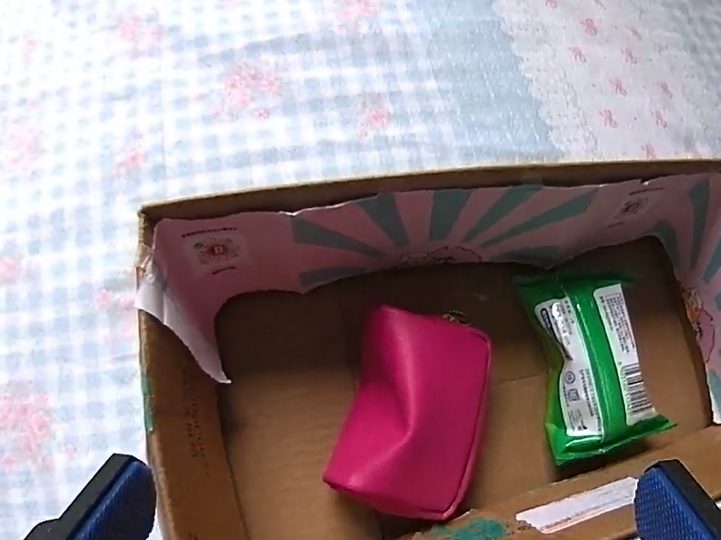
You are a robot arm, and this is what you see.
[request] After rotating this photo by 360 degrees, is the pink pouch to the right or left of the green wipes pack? Answer in JSON.
[reply] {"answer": "left"}
[request] Which side of the frame, left or right, would you cut away to lose the pink pouch while keeping the green wipes pack? Answer in JSON.
[reply] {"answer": "left"}
